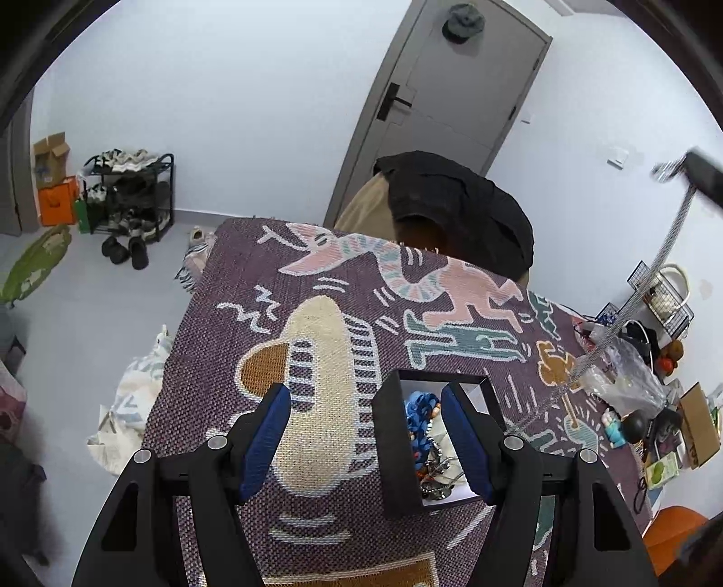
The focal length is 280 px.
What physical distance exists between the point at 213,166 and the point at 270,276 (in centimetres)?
146.5

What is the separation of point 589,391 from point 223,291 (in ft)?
2.020

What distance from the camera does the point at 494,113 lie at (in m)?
1.240

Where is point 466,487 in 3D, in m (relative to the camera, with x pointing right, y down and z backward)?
(0.098, 0.166, -0.217)

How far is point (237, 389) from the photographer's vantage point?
0.718 ft

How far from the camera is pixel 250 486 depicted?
0.066 m

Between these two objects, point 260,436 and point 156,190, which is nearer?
point 260,436

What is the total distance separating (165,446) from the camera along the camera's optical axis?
149 millimetres

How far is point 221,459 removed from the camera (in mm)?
67

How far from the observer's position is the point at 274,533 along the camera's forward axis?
0.481ft

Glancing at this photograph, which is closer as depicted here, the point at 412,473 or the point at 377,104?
the point at 412,473

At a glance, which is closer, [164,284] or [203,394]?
[203,394]

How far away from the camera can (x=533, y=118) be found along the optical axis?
3.616 ft

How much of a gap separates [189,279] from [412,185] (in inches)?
19.24

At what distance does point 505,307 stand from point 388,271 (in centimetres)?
24.9

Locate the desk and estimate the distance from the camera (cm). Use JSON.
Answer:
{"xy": [217, 361], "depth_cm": 22.5}

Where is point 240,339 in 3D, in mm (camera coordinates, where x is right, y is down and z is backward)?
(-122, 25, -255)

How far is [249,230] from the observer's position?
0.359m

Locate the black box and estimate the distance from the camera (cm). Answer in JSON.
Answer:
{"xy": [393, 447], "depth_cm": 19.9}
